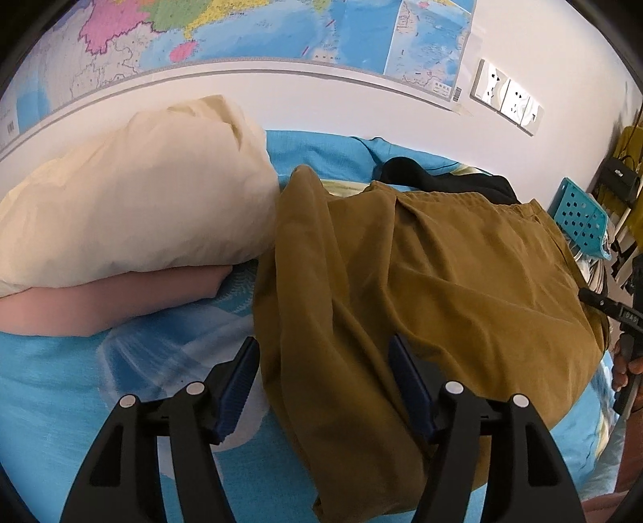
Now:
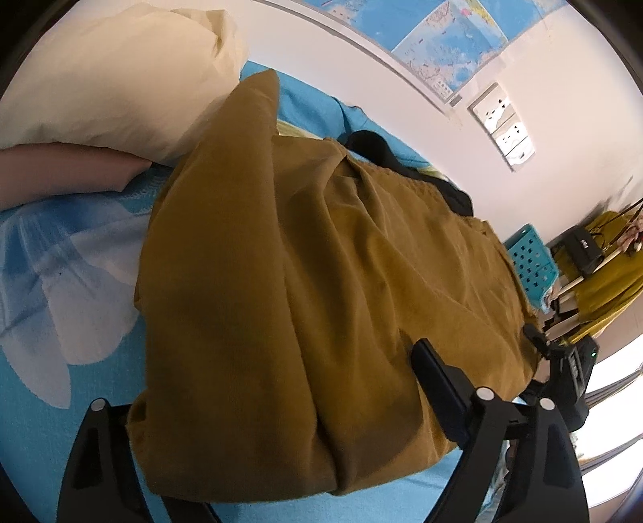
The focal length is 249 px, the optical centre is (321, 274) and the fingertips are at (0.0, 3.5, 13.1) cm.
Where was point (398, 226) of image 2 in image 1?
[462, 258]
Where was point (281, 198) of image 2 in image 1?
[356, 290]
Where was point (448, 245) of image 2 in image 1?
[508, 252]
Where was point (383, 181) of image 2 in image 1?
[436, 211]
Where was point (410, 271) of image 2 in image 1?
[486, 300]
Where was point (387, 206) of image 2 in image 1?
[446, 244]
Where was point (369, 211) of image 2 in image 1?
[436, 264]
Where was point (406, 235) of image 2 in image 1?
[471, 264]
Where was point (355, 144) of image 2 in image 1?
[390, 174]
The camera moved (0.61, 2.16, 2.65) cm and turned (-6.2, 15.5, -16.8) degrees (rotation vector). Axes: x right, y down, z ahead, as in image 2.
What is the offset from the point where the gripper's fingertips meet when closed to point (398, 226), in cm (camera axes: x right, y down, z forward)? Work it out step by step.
In image 1: (462, 258)
Lens distortion: too large to triangulate
Estimated depth ≈ 15.6 cm
Right of the camera ≈ 5.0 cm
Down from the camera ≈ -3.2 cm
Offset = (right, down, depth) − fingertips = (5.0, -3.2, 15.6) − (0.0, 3.5, 13.1) = (5.0, -6.7, 2.5) cm
Is that point where the fingertips would close? no
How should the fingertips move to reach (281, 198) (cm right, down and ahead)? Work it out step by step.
In image 1: (356, 290)
Lens distortion: too large to triangulate
Estimated depth ≈ 11.4 cm
Right of the camera = (x − centre x) × depth ÷ focal length = (281 − 321) × 11.4 ÷ 249 = -1.8 cm
Down from the camera = (y − centre y) × depth ÷ focal length = (198 − 274) × 11.4 ÷ 249 = -3.5 cm
Offset = (right, down, depth) − fingertips = (-1.8, -3.5, 11.4) − (0.0, 3.5, 13.1) = (-1.8, -7.0, -1.7) cm
Is that point where the fingertips would close? no
